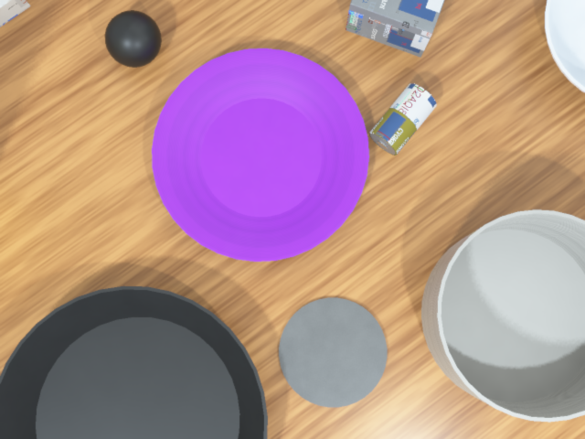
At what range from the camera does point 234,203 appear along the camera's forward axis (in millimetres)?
723

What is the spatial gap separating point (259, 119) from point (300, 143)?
4.6 cm

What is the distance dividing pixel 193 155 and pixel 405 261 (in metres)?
0.22

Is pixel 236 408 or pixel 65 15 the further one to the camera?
pixel 65 15

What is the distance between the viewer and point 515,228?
70.9 cm

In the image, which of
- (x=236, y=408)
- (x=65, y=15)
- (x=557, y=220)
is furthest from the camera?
(x=65, y=15)

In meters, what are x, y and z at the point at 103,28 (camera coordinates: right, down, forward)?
(-0.185, -0.186, 0.750)

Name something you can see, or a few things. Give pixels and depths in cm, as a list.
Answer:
- ball (132, 38): 69.6 cm
- coaster (333, 352): 70.5 cm

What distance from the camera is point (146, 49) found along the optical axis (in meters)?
0.70

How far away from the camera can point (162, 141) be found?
0.71 m

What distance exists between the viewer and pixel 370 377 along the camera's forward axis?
702 millimetres

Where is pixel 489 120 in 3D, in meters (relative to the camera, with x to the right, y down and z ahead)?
(0.190, -0.095, 0.737)

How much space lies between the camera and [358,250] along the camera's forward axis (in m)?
0.72

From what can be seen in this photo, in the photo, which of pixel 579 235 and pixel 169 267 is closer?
pixel 579 235

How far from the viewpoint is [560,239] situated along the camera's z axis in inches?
27.43

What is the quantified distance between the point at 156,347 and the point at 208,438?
95 mm

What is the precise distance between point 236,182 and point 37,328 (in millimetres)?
221

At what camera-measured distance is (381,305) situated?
71.4 centimetres
